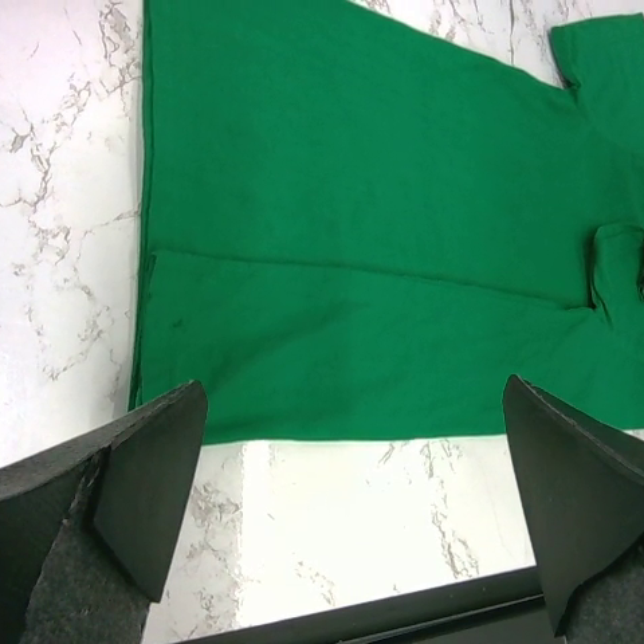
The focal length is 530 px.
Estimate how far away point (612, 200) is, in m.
0.518
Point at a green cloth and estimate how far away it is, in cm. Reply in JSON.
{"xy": [393, 224], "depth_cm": 39.0}
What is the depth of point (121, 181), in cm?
30.5
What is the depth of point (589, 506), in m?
0.094
